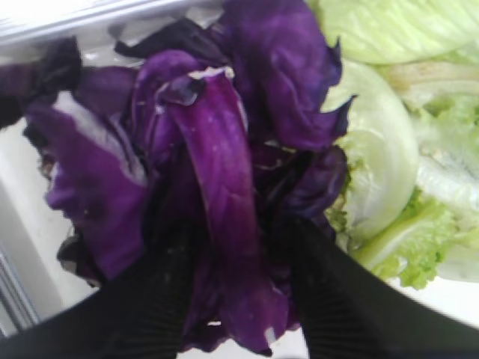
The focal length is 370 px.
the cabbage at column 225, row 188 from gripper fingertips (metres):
0.025
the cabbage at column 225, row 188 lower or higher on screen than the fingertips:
higher
